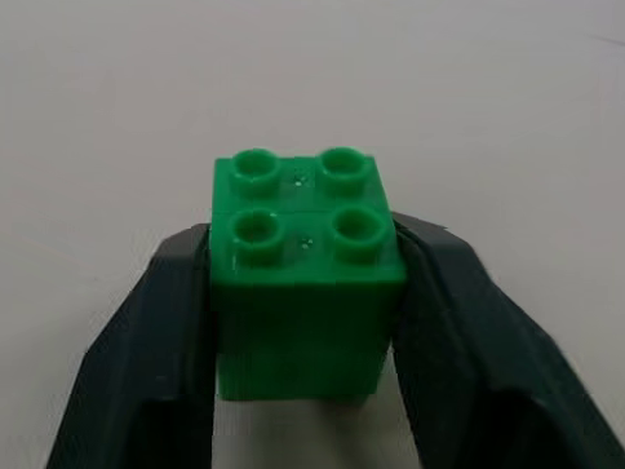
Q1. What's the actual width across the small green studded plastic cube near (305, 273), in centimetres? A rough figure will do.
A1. 3 centimetres.

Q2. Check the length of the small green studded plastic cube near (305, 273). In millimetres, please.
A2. 43 millimetres.

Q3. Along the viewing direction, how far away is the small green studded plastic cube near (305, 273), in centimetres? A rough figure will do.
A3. 8 centimetres.

